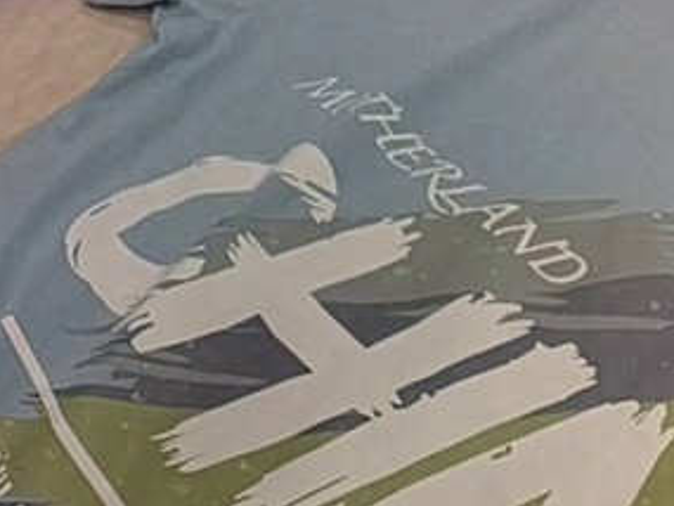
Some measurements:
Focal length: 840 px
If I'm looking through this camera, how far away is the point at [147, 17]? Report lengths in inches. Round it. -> 16in from the camera.
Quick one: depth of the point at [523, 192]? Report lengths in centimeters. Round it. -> 29cm, roughly.
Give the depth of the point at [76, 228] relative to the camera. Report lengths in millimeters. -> The camera is 313mm from the point at [76, 228].
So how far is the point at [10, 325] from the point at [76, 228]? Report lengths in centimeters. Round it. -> 5cm
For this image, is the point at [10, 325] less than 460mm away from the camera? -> yep
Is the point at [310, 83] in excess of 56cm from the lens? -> nope
